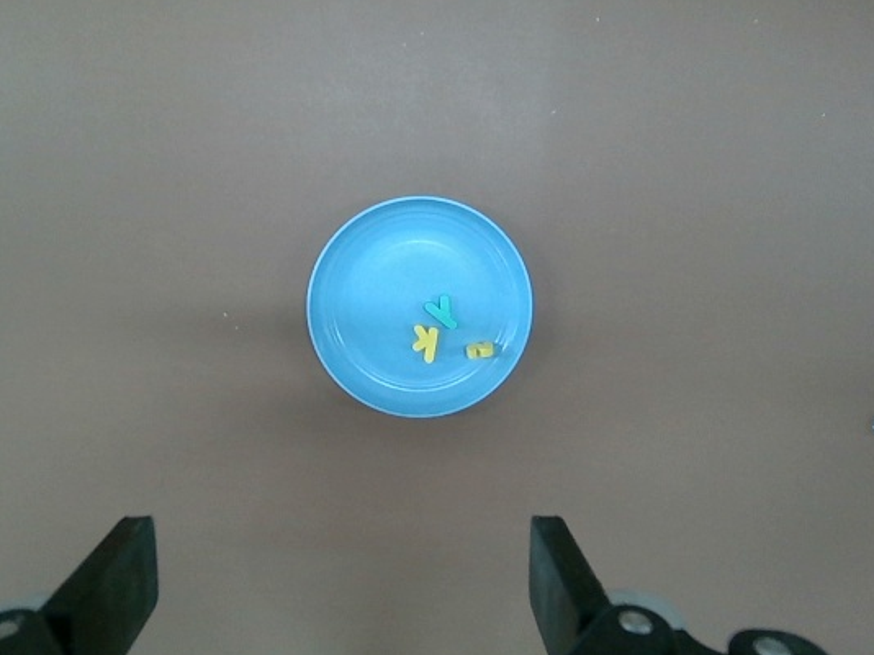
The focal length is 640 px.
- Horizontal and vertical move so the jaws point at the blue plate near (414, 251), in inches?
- 1.4 inches right and 2.4 inches up.
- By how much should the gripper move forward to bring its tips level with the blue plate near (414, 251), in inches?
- Roughly 16.2 inches.
